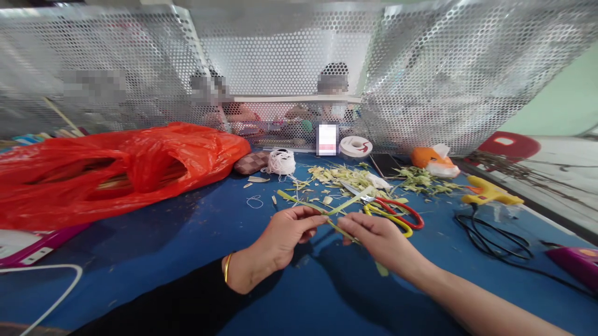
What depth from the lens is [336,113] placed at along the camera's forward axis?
41.08 inches

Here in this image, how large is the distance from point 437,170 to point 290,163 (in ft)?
1.422

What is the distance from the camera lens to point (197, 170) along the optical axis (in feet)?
0.804

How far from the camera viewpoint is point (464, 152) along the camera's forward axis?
574 millimetres

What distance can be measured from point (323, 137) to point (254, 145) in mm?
314

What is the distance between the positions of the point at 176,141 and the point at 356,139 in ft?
1.723

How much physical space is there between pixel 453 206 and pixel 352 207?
24.7 centimetres

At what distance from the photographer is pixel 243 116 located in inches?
41.89

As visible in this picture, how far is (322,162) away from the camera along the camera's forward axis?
20.70 inches

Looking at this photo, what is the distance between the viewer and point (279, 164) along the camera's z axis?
411 mm

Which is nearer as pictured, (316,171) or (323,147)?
(316,171)

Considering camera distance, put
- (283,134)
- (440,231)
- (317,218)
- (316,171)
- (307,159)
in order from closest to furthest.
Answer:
(317,218), (440,231), (316,171), (307,159), (283,134)

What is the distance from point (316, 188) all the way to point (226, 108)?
1.080 metres

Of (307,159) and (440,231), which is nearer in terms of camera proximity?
(440,231)

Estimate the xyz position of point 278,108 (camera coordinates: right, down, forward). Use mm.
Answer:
(-126, -584, 1076)

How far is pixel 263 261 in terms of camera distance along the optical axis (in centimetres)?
17.6

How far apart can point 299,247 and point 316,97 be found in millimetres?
1143

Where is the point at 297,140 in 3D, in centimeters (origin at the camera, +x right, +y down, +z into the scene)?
(0.9, -15.9, 63.7)

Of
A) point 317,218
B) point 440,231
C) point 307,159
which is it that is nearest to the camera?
point 317,218

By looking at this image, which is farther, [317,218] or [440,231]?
[440,231]

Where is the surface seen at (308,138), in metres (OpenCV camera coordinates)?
(0.057, -0.170, 0.635)

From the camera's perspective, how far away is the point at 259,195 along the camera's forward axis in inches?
14.82

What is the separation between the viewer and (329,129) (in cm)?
56.2
